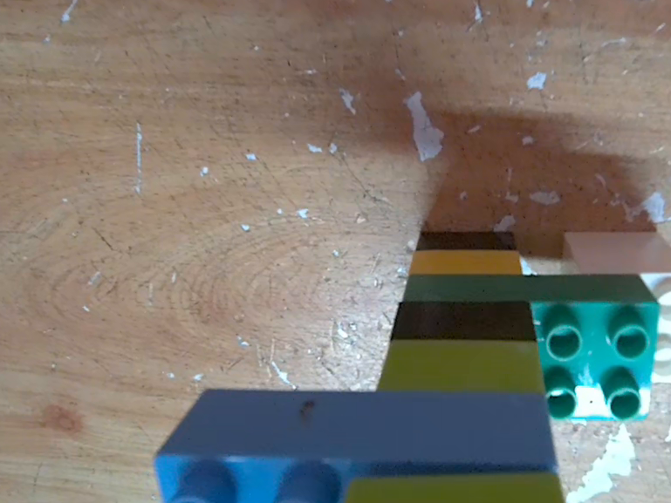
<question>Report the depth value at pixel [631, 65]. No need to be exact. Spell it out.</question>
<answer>One hundred sixty-six millimetres</answer>
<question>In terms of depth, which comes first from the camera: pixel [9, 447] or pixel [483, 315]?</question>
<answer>Pixel [483, 315]</answer>
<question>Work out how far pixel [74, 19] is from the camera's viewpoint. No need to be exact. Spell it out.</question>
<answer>One hundred ninety-eight millimetres</answer>
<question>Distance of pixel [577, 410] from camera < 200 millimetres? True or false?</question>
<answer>True</answer>
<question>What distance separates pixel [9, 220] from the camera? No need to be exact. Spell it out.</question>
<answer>Two hundred twenty-four millimetres</answer>
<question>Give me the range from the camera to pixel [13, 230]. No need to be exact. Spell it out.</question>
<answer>Two hundred twenty-five millimetres</answer>
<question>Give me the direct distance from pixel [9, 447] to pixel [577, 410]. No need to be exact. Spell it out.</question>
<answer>Two hundred twenty-one millimetres</answer>
